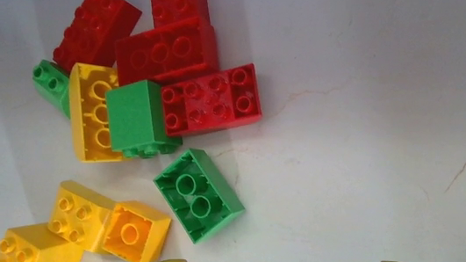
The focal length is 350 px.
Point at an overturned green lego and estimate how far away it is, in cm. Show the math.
Pixel: (198, 194)
Edge pixels: (176, 160), (220, 227)
Apparent span = √((220 − 176)² + (227 − 160)²) = 80 px
Real span ≈ 5.0 cm
Depth = focal length × real span ÷ apparent span = 350 × 5.0 ÷ 80 = 21.9 cm
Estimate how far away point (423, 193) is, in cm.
18.9
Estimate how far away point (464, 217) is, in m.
0.183
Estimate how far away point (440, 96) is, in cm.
18.9
